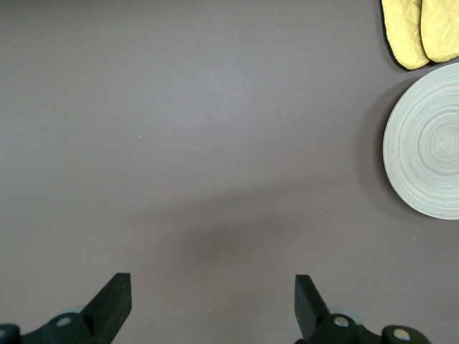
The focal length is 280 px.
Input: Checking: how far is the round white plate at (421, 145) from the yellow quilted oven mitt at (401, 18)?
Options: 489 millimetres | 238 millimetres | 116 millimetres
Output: 238 millimetres
